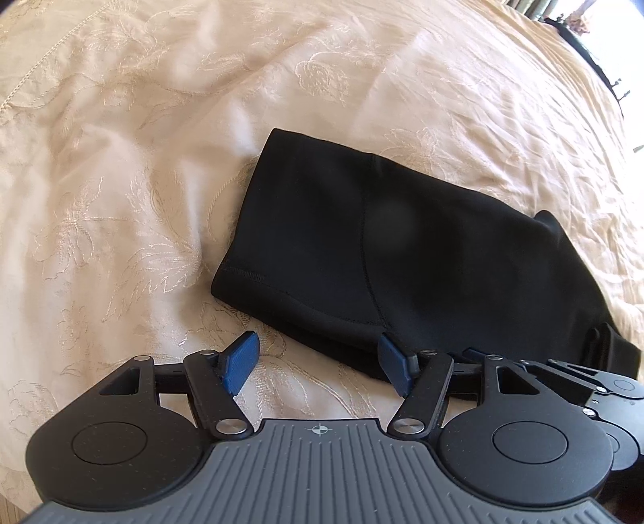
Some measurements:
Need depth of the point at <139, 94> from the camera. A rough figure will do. roughly 205 millimeters
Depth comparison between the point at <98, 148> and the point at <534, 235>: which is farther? the point at <534, 235>
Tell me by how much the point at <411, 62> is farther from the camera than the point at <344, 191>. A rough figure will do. roughly 90 millimeters
